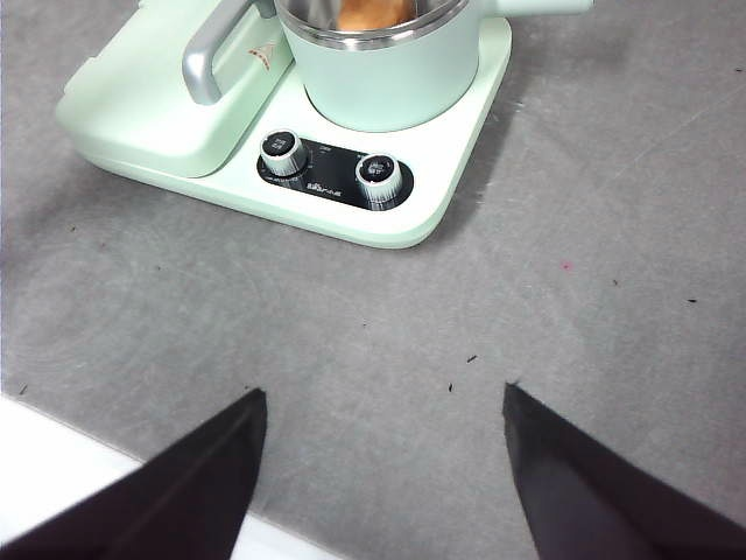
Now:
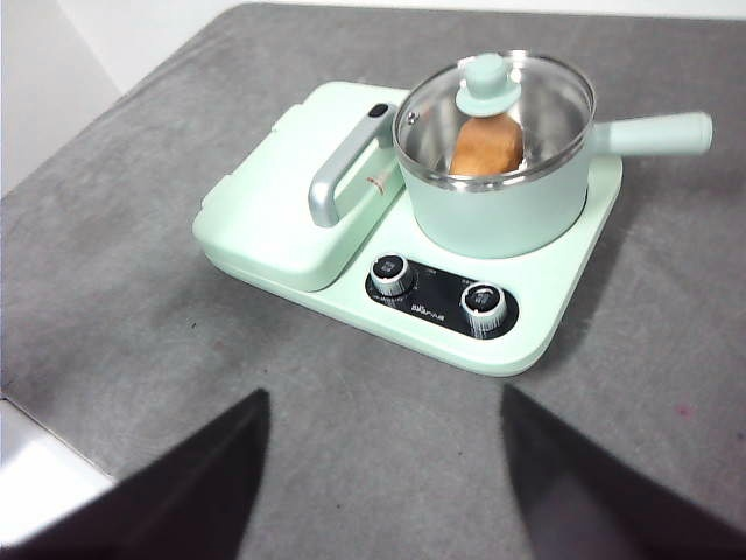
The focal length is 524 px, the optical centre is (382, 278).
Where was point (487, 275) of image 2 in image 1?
[381, 148]
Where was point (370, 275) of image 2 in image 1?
[261, 156]
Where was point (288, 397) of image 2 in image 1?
[186, 291]
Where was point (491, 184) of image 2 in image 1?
[380, 40]
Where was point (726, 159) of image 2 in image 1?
[610, 29]
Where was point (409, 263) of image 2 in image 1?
[303, 141]
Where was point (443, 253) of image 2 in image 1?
[337, 129]
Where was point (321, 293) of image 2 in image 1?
[209, 178]
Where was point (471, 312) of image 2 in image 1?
[366, 183]
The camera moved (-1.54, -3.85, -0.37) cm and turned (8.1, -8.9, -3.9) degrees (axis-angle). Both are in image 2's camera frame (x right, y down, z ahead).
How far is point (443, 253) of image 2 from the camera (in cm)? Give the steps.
In image 1: (337, 129)
Lens distortion: small
Without the rotation = (337, 129) rotated by (-8.1, 8.9, 3.9) degrees = (426, 207)
Shift in y = 207 - 253 = -46 px
Pixels from centre = 207 - 278 = -71 px
Depth = (focal length * move down - pixels from centre * move ahead) / shift = (524 * (-3.85) - (-71) * (-0.37)) / (-46) = (-2017.4 - 26.27) / (-46) = -2043.67 / (-46) = 44.4 cm
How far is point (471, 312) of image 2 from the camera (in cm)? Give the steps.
In image 1: (366, 183)
Lens distortion: small
Without the rotation = (366, 183) rotated by (-8.1, 8.9, 3.9) degrees = (451, 260)
Shift in y = 260 - 312 = -52 px
Pixels from centre = 260 - 278 = -18 px
Depth = (focal length * move down - pixels from centre * move ahead) / shift = (524 * (-3.85) - (-18) * (-0.37)) / (-52) = (-2017.4 - 6.66) / (-52) = -2024.06 / (-52) = 38.9 cm
